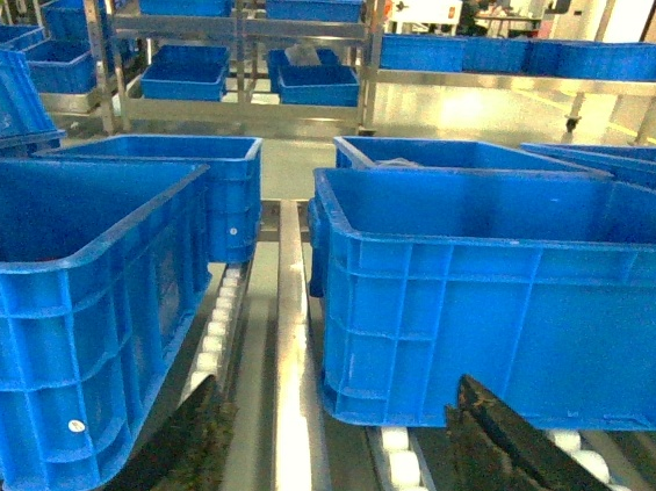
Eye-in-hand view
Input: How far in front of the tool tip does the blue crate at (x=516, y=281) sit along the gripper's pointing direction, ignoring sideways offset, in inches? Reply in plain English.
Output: Ignoring sideways offset, the blue crate at (x=516, y=281) is ahead of the fingertips along the gripper's pointing direction by 8.3 inches.
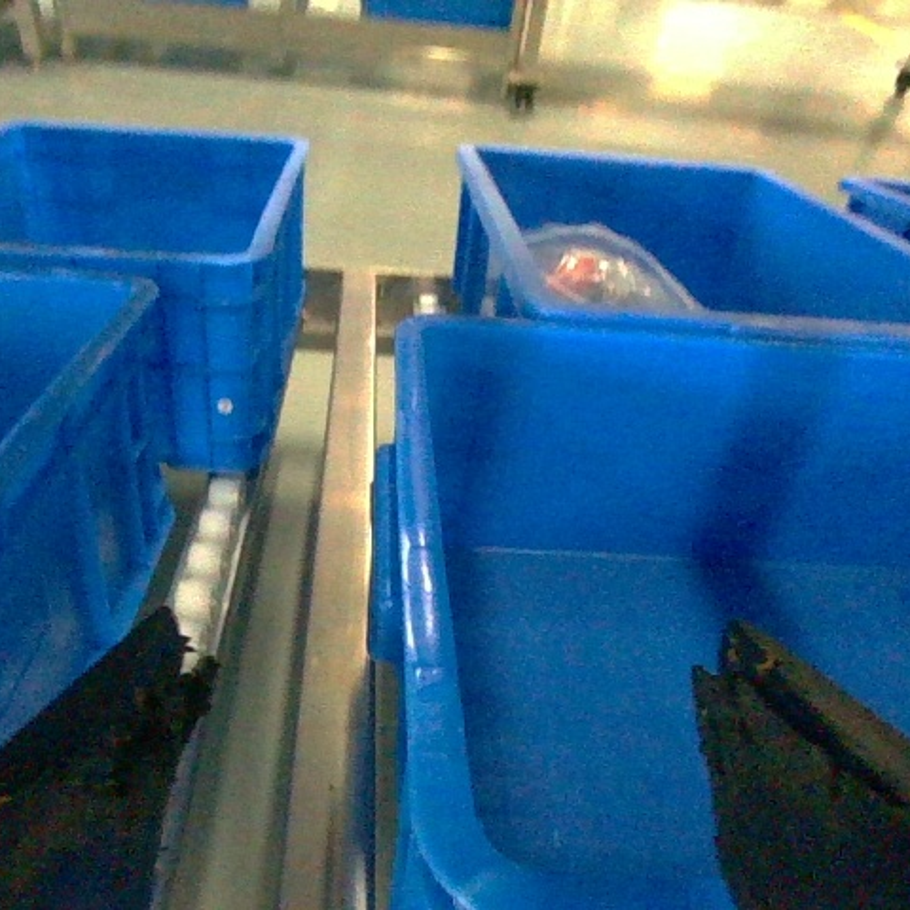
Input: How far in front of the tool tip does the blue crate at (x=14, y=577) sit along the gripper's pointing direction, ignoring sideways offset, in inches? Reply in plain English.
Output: Ignoring sideways offset, the blue crate at (x=14, y=577) is ahead of the fingertips along the gripper's pointing direction by 6.5 inches.
